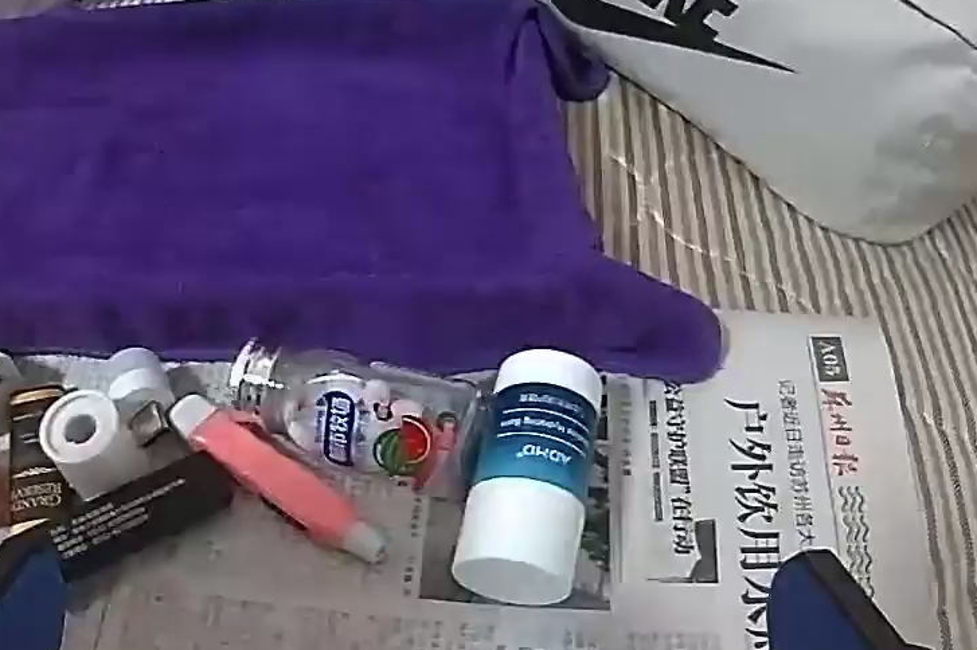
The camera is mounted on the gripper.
Query: If I push the purple towel at (187, 180) from its right side, will it move away from the centre or toward the centre of the photo?
A: away from the centre
B: toward the centre
Result: A
Query: If this photo were flipped left to right, which half would the part of the purple towel at (187, 180) appear in, left or right?
A: right
B: left
Result: A
Query: Would it be a mistake to describe the white bottle at (523, 519) as being to the left of the tape roll at (90, 446) in this photo?
A: yes
B: no
Result: A
Query: To carry something from the tape roll at (90, 446) over to the white bottle at (523, 519), which direction in the camera image does the arm travel, right or left?
A: right
B: left
Result: A
